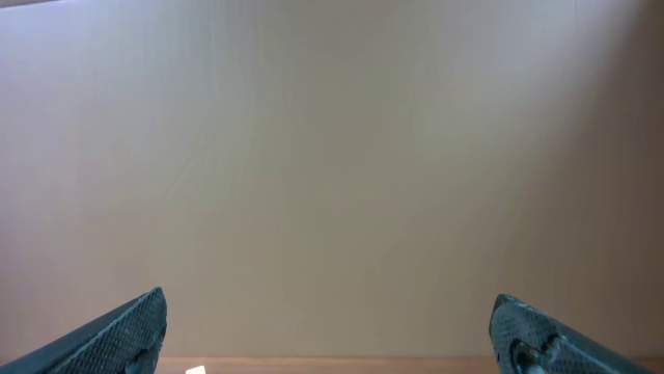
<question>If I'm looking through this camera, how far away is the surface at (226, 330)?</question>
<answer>about 69.0 cm</answer>
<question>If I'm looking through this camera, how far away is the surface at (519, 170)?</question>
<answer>about 57.1 cm</answer>
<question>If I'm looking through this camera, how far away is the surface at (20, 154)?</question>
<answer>about 70.4 cm</answer>
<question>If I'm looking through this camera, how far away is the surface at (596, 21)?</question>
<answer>about 52.7 cm</answer>
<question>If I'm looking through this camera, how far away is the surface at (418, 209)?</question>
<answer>about 60.4 cm</answer>
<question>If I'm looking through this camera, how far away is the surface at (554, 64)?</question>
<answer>about 54.3 cm</answer>
